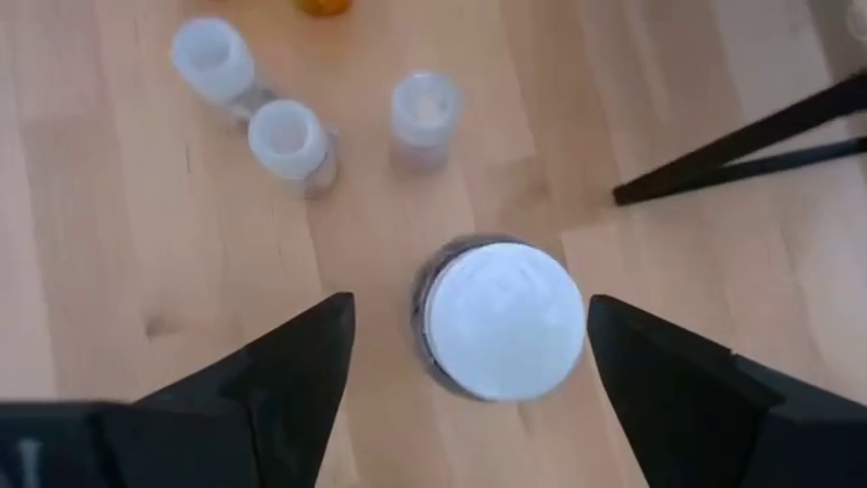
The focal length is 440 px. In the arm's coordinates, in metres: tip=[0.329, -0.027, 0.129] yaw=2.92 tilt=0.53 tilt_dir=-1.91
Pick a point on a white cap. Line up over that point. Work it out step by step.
White cap: pixel (504, 319)
Going straight down, the gripper lands at: (462, 319)
Error right in the image ≈ 0.013 m
Error up in the image ≈ 0.000 m
Image right, in the arm's axes = (cos(yaw), sin(yaw)) = (cos(2.92), sin(2.92)) = (-0.976, 0.220)
Image up, in the arm's axes = (-sin(yaw), cos(yaw)) = (-0.220, -0.976)
Move = error right · image right + error up · image up = 0.013 · (-0.976, 0.220) + 0.000 · (-0.220, -0.976) = (-0.013, 0.003) m
New position = tip + move = (0.329, -0.027) + (-0.013, 0.003) = (0.316, -0.024) m
Length of the move = √((-0.013)² + 0.003²) = 0.013 m
Lined up to begin with (within 0.02 m)? 0.013 < 0.02, so yes
